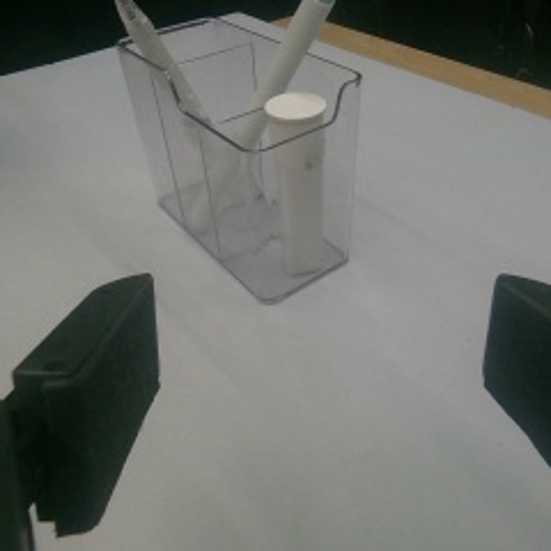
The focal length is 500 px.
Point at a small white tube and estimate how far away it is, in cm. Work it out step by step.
Position in the image: (295, 109)
Edges: (295, 92), (295, 274)
Apparent span = 274 - 92 = 182 px
True span ≈ 8.7 cm
Depth = focal length * true span / apparent span = 500 * 8.7 / 182 = 23.9 cm
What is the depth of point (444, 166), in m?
0.34
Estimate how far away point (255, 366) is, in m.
0.23
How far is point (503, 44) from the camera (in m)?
1.70
